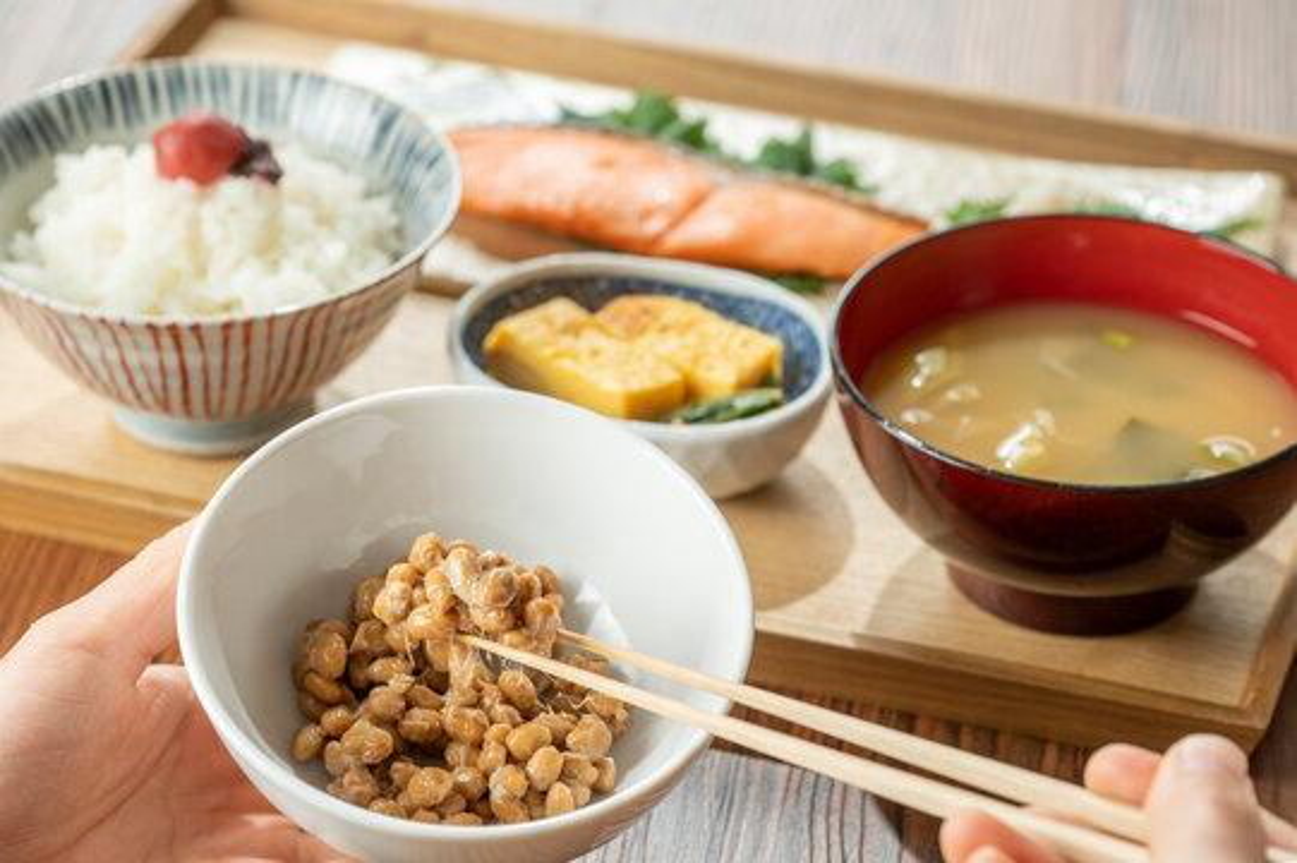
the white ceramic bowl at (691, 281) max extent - 3.9in
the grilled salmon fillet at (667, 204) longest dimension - 5.6in
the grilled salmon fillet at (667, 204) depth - 29.1in
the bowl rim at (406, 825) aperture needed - 4.5in
